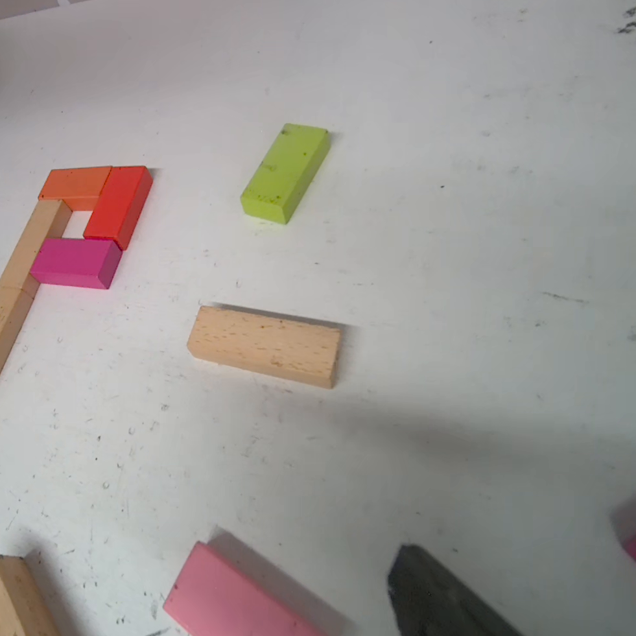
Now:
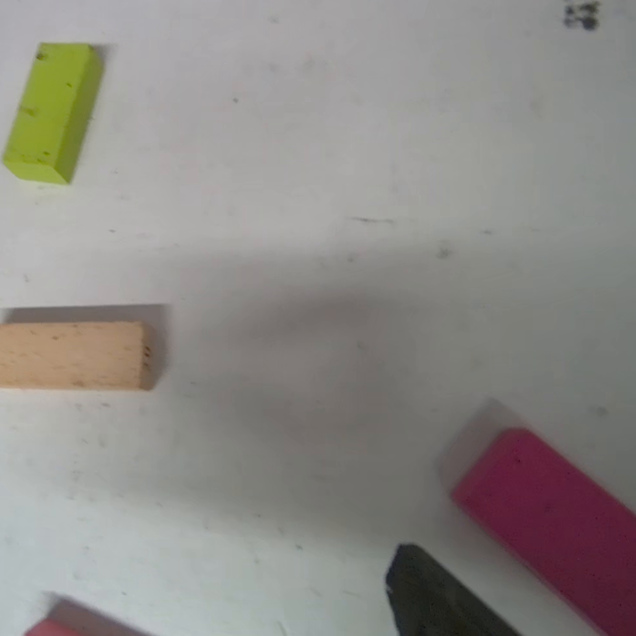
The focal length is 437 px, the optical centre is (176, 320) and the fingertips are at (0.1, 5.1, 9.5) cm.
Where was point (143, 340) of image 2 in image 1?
[338, 344]
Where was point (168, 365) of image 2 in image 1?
[348, 372]
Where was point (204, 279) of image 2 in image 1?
[393, 313]
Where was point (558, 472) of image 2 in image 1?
out of view
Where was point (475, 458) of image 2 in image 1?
out of view
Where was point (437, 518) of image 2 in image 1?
[603, 560]
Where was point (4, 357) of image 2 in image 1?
[217, 332]
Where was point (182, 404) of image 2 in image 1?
[358, 405]
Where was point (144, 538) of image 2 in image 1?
[306, 504]
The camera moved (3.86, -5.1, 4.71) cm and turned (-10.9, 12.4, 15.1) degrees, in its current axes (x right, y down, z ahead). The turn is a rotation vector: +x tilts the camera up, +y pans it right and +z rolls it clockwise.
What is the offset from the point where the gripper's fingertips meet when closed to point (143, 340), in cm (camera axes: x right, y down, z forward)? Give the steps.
In image 1: (338, 344)
Lens distortion: small
Corrected for the turn = (338, 344) rotated by (10.9, -12.4, -15.1) degrees = (229, 233)
Disparity in y = 233 - 340 = -107 px
Pixels from centre = 233 - 320 = -87 px
Depth = (focal length * move down - pixels from centre * move ahead) / disparity = (437 * (-5.1) - (-87) * 4.71) / (-107) = (-2228.7 - (-409.77)) / (-107) = -1818.93 / (-107) = 17.0 cm
Right of the camera = (x - centre x) * depth / focal length = (143 - 176) * 17.0 / 437 = -1.3 cm
Down from the camera = (y - centre y) * depth / focal length = (340 - 320) * 17.0 / 437 = 0.8 cm
From the fingertips = (right, down, depth) - fingertips = (-1.3, 0.8, 17.0) - (0.1, 5.1, 9.5) = (-1.4, -4.3, 7.5) cm
Between the fingers? no
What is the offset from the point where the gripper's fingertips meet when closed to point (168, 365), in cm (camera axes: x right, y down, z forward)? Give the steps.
In image 1: (348, 372)
Lens distortion: small
Corrected for the turn = (348, 372) rotated by (10.9, -12.4, -15.1) degrees = (244, 257)
Disparity in y = 257 - 365 = -108 px
Pixels from centre = 257 - 320 = -63 px
Depth = (focal length * move down - pixels from centre * move ahead) / disparity = (437 * (-5.1) - (-63) * 4.71) / (-108) = (-2228.7 - (-296.73)) / (-108) = -1931.97 / (-108) = 17.9 cm
Right of the camera = (x - centre x) * depth / focal length = (168 - 176) * 17.9 / 437 = -0.3 cm
Down from the camera = (y - centre y) * depth / focal length = (365 - 320) * 17.9 / 437 = 1.8 cm
From the fingertips = (right, down, depth) - fingertips = (-0.3, 1.8, 17.9) - (0.1, 5.1, 9.5) = (-0.4, -3.3, 8.4) cm
Between the fingers? no
